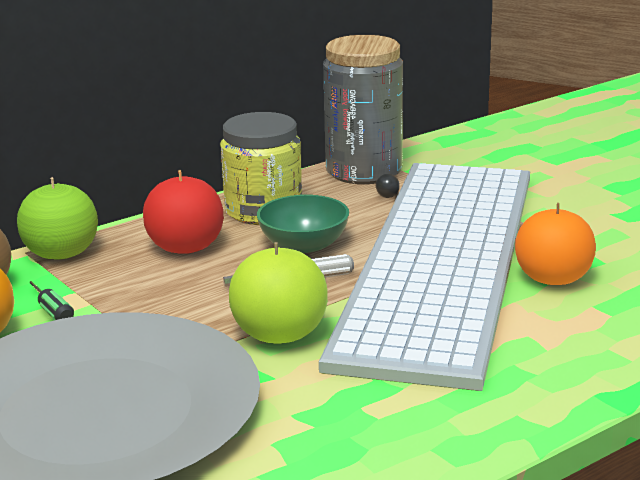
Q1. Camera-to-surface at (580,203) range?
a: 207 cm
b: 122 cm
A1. b: 122 cm

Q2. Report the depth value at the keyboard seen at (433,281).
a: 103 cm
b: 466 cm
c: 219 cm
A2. a: 103 cm

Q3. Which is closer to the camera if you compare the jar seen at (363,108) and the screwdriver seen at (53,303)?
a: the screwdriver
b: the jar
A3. a: the screwdriver

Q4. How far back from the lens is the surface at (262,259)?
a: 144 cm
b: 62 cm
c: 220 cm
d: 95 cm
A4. d: 95 cm

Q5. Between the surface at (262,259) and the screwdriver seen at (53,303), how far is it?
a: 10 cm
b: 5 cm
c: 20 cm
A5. c: 20 cm

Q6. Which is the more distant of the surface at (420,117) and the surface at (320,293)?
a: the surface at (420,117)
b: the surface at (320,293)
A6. a: the surface at (420,117)

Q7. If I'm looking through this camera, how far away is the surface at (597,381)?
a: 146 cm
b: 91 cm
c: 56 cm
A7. b: 91 cm

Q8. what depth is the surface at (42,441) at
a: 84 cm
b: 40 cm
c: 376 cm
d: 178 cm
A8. a: 84 cm

